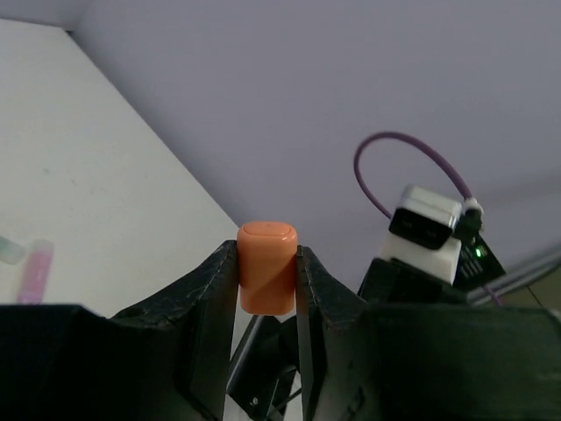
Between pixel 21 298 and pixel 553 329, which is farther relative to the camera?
pixel 21 298

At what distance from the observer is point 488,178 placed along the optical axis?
65.6cm

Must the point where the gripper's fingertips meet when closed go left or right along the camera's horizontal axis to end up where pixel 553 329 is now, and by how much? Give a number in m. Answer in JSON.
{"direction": "right", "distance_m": 0.033}

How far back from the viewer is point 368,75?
2.116 feet

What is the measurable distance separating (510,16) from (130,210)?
0.70 meters

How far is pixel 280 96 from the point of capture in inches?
27.56

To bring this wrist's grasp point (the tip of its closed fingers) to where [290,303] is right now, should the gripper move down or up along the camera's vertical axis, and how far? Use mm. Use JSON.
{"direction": "down", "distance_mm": 21}

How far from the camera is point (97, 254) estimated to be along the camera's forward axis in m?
0.48

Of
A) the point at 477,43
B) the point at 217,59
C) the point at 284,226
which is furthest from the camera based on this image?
the point at 217,59

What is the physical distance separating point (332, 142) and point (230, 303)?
2.068 ft

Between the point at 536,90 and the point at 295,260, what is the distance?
0.67m

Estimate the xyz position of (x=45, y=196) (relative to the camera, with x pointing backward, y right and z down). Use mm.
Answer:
(-468, -323, -23)

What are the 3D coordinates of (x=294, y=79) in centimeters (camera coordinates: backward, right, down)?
(-68.1, 2.9, -26.6)

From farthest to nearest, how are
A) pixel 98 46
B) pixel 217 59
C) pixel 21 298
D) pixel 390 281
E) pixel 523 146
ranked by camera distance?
pixel 98 46 → pixel 217 59 → pixel 523 146 → pixel 21 298 → pixel 390 281

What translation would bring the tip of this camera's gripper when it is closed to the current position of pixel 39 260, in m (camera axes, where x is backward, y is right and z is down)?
(-0.264, -0.286, 0.041)

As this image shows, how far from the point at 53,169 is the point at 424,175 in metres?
0.65

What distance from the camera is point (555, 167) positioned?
24.34 inches

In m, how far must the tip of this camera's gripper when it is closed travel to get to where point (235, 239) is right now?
0.61

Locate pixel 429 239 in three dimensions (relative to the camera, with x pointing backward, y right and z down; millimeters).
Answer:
(-254, 111, 19)

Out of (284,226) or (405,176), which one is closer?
(284,226)

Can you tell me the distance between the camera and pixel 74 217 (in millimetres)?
485

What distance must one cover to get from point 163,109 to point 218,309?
0.76 m

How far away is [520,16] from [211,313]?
2.319ft

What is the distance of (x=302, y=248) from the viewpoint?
0.446ft

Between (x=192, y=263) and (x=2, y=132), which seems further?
(x=192, y=263)

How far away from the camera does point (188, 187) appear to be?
736 mm

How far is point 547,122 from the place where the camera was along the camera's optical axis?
1.951 feet
